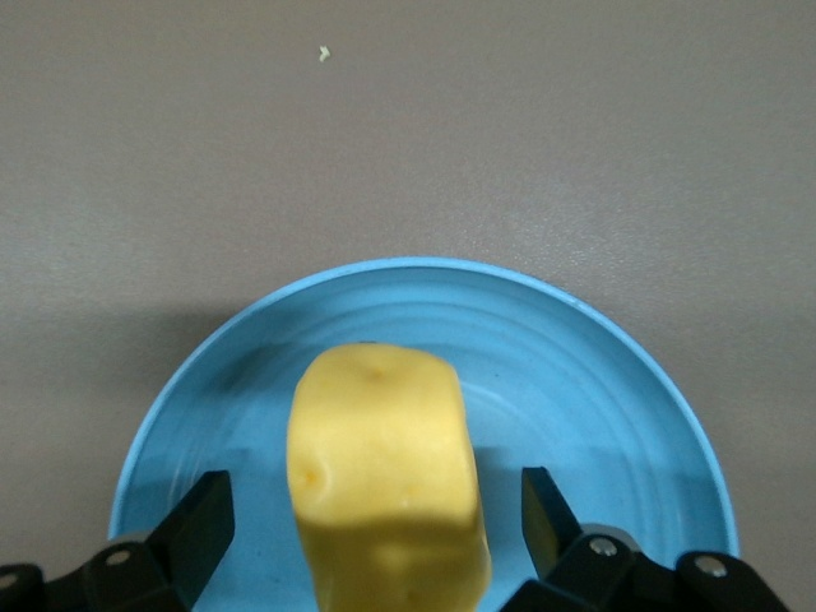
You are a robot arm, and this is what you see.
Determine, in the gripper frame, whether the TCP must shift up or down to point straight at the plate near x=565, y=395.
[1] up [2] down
1
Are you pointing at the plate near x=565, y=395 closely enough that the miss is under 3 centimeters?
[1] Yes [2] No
2
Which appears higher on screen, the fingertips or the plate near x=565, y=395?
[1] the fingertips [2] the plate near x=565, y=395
2
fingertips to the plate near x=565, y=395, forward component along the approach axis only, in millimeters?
7 millimeters
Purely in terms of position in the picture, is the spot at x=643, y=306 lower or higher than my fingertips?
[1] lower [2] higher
2
